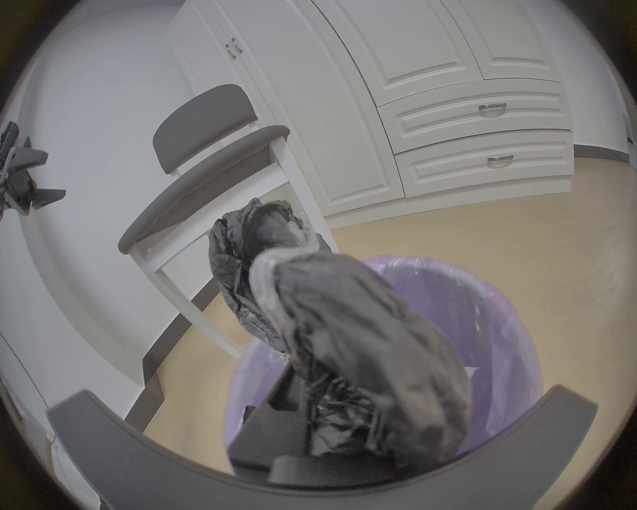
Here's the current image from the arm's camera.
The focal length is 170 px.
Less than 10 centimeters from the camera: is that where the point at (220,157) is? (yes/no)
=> No.
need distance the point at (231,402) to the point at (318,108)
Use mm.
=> About 821 millimeters.
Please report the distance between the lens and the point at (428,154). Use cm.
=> Estimated at 50.2 centimeters.
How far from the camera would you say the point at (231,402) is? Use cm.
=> It's 10.7 centimeters away.
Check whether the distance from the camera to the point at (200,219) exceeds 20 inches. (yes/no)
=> No.
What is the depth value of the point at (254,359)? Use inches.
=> 5.7 inches or so.
